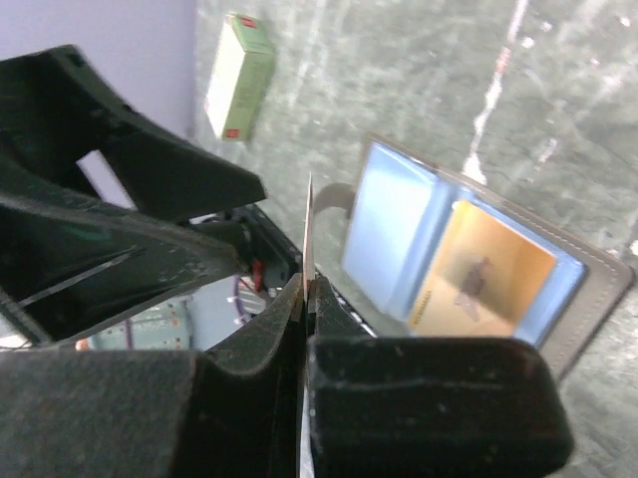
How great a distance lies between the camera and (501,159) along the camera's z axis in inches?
7.25

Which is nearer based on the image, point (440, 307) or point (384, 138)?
point (440, 307)

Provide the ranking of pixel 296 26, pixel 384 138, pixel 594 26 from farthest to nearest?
1. pixel 296 26
2. pixel 384 138
3. pixel 594 26

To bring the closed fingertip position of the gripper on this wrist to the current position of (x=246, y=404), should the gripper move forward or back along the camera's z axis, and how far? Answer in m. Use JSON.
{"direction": "back", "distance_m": 0.101}

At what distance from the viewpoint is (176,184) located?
0.211m

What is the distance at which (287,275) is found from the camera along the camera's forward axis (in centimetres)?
36.6

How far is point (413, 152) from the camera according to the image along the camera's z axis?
0.232 metres

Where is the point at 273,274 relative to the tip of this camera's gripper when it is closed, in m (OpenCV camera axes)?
(-0.050, 0.022, 0.245)

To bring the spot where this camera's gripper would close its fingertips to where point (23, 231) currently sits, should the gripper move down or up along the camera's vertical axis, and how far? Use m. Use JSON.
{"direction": "up", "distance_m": 0.019}

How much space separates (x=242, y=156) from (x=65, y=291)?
1.080 ft

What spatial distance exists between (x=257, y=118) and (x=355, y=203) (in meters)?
0.185

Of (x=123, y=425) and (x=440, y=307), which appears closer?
(x=123, y=425)

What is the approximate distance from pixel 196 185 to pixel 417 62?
0.462 feet

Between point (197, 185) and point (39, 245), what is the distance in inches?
3.22

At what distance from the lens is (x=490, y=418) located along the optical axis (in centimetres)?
3.0

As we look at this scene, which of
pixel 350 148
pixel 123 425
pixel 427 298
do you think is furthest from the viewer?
pixel 350 148

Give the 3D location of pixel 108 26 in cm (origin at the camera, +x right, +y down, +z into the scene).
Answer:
(-29.0, -27.8, 51.4)

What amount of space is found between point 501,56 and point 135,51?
533mm

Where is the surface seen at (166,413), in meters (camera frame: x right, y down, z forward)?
(-0.012, 0.014, 0.030)

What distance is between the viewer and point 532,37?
16.5 cm

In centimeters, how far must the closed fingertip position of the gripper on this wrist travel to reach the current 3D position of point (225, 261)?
3.9

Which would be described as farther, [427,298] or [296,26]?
[296,26]

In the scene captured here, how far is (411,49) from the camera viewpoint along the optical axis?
223 mm

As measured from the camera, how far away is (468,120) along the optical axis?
19.7cm

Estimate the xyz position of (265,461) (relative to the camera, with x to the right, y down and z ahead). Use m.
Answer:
(-0.010, 0.036, 0.062)

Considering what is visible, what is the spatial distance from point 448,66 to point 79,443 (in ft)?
0.719

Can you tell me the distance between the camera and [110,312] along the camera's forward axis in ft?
0.504
